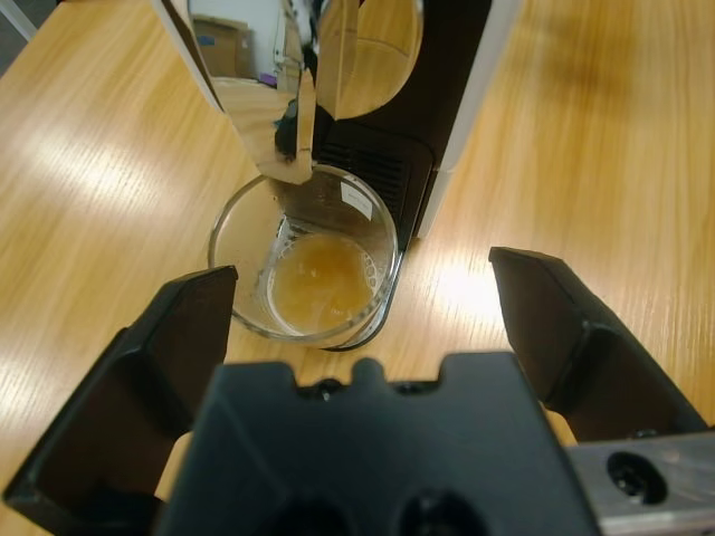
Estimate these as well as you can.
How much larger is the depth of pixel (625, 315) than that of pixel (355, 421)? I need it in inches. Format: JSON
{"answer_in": 7.1}

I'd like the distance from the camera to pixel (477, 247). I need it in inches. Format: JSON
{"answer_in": 9.5}

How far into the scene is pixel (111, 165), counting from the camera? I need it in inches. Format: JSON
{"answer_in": 10.2}

